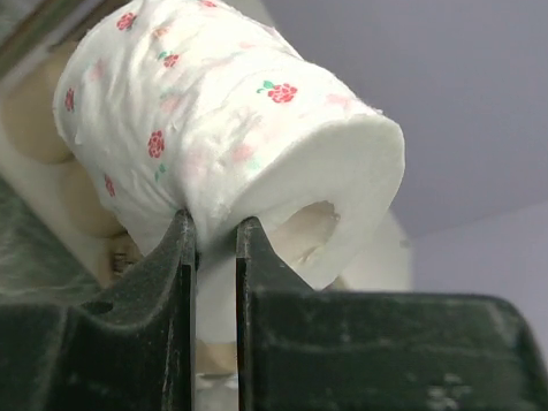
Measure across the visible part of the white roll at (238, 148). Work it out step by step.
Actual span ≈ 14.5 cm
Endpoints: (134, 0), (332, 280)
Span in the image = sqrt((332 - 134)^2 + (280 - 0)^2) = 343 px
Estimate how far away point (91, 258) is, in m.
0.55
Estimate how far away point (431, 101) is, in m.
0.67
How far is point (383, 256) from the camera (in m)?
0.53
